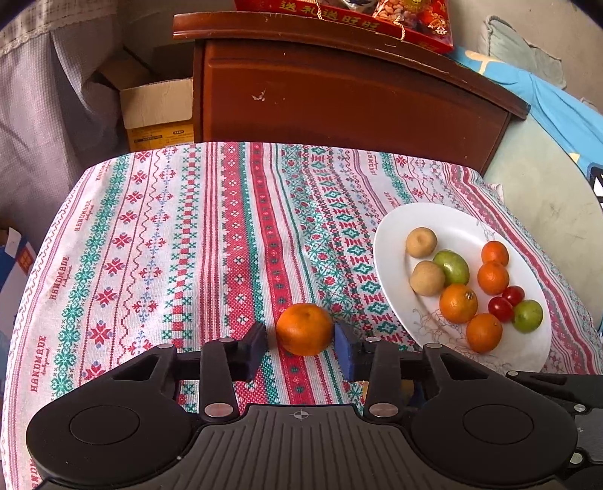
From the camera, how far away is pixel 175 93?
0.34 m

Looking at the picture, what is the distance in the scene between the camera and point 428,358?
3.29 inches

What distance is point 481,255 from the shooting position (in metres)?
0.26

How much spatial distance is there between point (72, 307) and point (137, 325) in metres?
0.06

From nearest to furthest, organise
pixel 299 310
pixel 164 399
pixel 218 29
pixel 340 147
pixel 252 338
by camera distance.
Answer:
pixel 164 399
pixel 252 338
pixel 299 310
pixel 218 29
pixel 340 147

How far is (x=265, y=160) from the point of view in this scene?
28.6 centimetres

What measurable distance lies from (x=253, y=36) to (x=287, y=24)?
3.5cm

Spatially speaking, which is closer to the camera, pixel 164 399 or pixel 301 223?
pixel 164 399

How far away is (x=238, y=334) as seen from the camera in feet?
0.55

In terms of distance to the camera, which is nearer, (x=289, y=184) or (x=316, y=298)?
(x=316, y=298)

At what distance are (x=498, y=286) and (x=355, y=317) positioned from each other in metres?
0.14

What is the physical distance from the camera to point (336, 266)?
0.697ft

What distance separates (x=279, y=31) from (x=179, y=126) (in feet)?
0.84

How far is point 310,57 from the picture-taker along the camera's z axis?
0.24 meters

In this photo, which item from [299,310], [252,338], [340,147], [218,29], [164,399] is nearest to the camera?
[164,399]

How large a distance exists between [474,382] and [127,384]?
10.0 cm

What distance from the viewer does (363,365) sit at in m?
0.10

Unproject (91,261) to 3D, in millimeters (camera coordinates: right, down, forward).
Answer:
(-166, 1, 176)

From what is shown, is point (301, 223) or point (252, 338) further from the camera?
point (301, 223)

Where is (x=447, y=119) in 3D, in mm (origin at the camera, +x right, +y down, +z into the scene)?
(197, -193, 312)

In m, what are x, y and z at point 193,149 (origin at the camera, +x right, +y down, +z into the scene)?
(-0.114, -0.117, 0.264)

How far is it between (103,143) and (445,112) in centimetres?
51.7

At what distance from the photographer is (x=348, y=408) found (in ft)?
0.20
